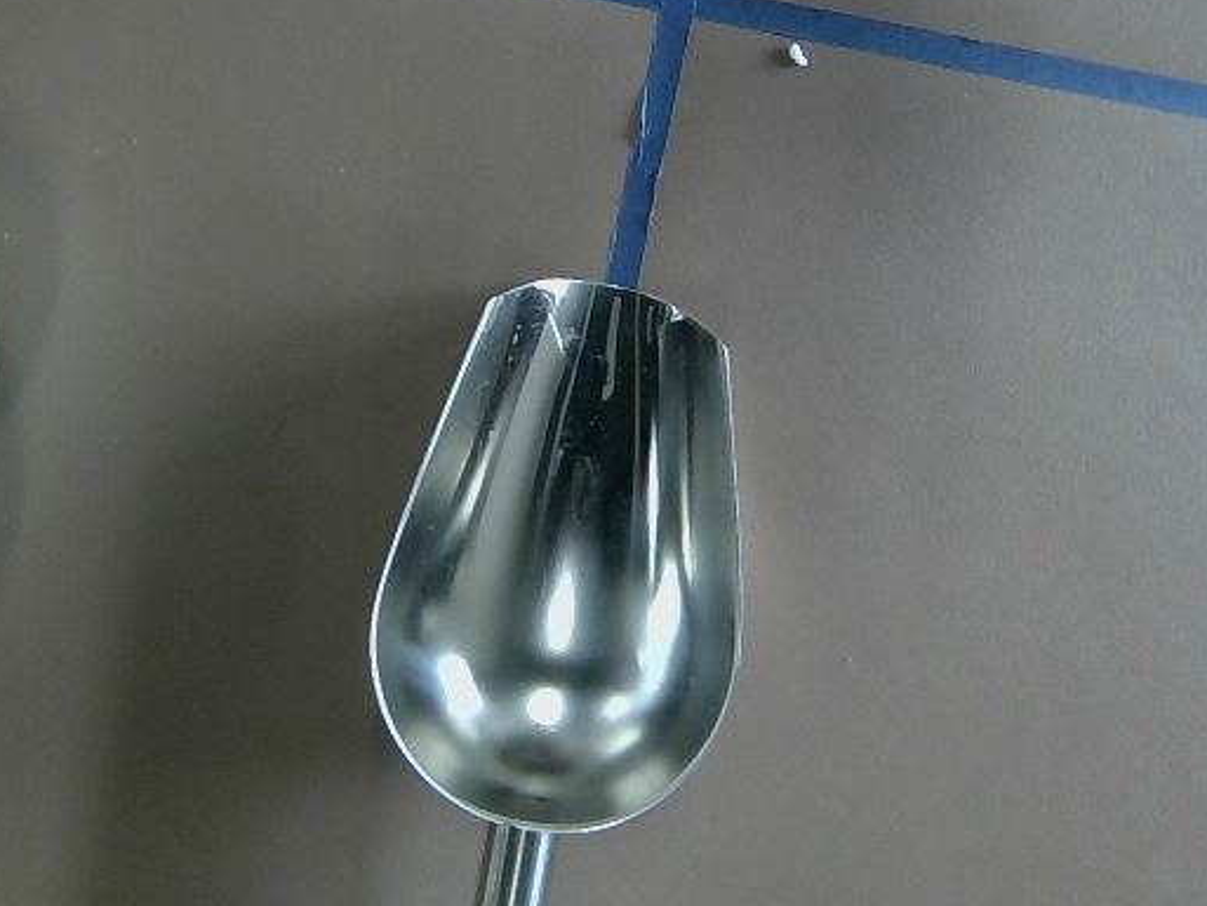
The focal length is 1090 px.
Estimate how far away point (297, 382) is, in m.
0.33
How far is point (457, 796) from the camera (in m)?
0.28
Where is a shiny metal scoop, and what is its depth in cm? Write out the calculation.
Position in the image: (563, 601)
Edges: (394, 542), (740, 658)
Size in the image = sqrt((740 - 394)^2 + (658 - 542)^2) = 365 px
True size ≈ 10.0 cm
Distance from the camera = focal length * true size / size in the image = 1090 * 10.0 / 365 = 29.9 cm
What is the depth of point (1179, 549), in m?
0.32
